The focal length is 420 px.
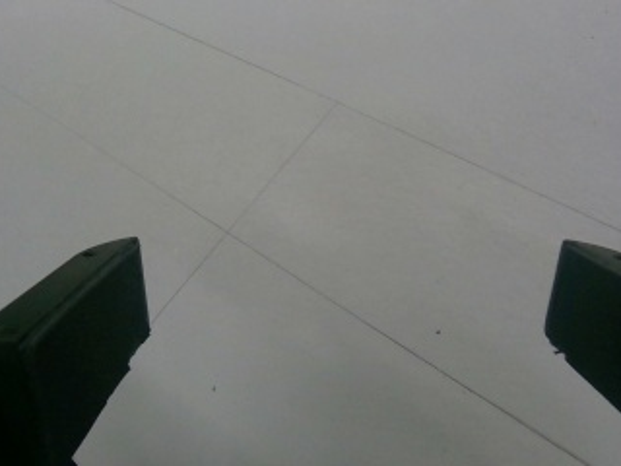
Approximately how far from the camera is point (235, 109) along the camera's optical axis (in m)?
0.233

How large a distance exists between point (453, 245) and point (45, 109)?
0.803 ft

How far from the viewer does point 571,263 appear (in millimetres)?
89

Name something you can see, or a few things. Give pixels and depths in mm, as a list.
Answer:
- bare table [439, 146]: 208 mm

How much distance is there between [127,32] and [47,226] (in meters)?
0.143

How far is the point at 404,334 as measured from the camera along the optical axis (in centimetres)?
16.9

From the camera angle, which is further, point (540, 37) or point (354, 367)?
point (540, 37)

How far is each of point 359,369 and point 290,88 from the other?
15.5 centimetres

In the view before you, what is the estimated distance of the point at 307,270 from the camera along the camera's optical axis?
0.612 ft

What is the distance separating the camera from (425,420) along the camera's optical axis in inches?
6.09

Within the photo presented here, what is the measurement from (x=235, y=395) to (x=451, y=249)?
0.109 metres

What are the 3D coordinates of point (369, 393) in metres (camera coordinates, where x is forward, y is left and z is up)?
(0.161, -0.023, -0.061)

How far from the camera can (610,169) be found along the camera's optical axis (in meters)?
0.191

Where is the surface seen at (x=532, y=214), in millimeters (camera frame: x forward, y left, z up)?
(186, -98, 8)

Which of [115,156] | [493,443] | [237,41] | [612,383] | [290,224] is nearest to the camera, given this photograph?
[612,383]

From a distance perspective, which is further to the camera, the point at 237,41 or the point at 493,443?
the point at 237,41

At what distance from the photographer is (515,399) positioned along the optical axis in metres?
0.154

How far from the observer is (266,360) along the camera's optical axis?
6.73 inches
